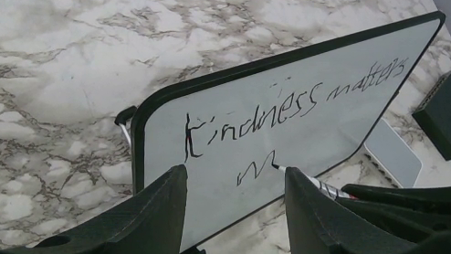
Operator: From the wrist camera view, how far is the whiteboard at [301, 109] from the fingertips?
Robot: ~133 millimetres
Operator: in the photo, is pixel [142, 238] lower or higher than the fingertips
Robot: lower
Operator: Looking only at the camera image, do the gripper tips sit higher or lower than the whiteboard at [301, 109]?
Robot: lower
